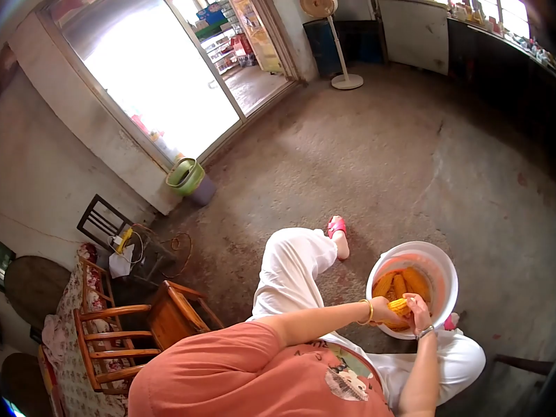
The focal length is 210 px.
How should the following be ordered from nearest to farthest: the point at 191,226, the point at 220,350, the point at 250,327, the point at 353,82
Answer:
1. the point at 220,350
2. the point at 250,327
3. the point at 191,226
4. the point at 353,82

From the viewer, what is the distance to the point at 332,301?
2.956ft

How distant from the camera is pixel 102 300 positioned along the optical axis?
2.941 feet

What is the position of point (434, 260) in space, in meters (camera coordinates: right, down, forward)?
(0.534, 0.173, 0.569)

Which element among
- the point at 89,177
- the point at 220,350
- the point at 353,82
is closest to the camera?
the point at 220,350

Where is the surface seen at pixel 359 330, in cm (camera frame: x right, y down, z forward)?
(36.7, 53.8, 78.8)

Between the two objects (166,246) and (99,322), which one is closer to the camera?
(99,322)

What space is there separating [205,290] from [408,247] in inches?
43.42

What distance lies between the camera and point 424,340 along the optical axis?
0.360 metres

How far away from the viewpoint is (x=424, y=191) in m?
1.022

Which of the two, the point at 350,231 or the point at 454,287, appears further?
the point at 350,231

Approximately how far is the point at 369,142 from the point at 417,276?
3.167ft

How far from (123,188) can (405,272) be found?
5.774 feet

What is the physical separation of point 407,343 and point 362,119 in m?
1.515

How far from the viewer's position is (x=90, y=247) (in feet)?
3.892

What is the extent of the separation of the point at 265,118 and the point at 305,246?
1471 mm

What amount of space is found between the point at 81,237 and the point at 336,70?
2638 millimetres

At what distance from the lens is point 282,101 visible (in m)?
1.892

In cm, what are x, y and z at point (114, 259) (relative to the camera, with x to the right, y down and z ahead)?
(-109.1, 33.9, 109.2)

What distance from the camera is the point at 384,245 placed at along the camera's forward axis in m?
0.940

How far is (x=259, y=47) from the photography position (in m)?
1.973

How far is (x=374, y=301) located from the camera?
470 millimetres

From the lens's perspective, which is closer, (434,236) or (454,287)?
(454,287)
